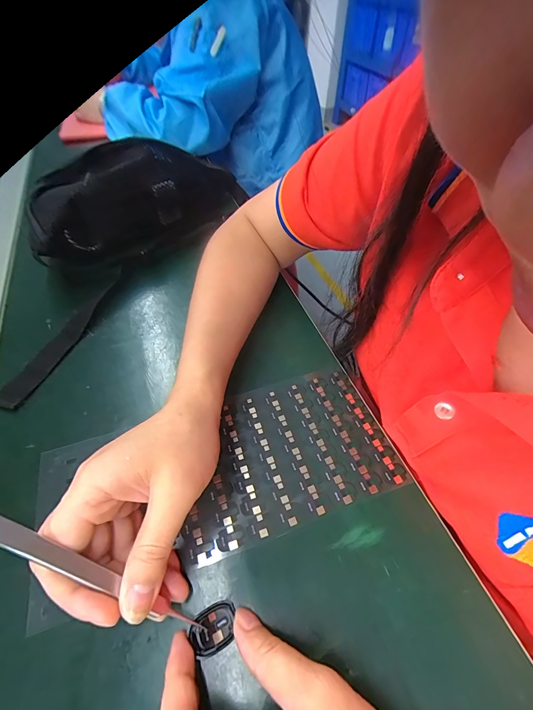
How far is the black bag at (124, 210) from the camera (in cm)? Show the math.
Opposite edges: (32, 251), (233, 176)
Physical size: about 27.3 cm
Size in pixels = sqrt((233 - 32)^2 + (251 - 176)^2) = 215 px
Focal length: about 320 px
Depth = focal length * physical size / size in pixels = 320 * 27.3 / 215 = 40.6 cm
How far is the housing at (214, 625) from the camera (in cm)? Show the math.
Opposite edges: (212, 604), (212, 656)
Physical size: about 2.9 cm
Size in pixels = 656 - 604 = 52 px
Depth = focal length * physical size / size in pixels = 320 * 2.9 / 52 = 17.8 cm
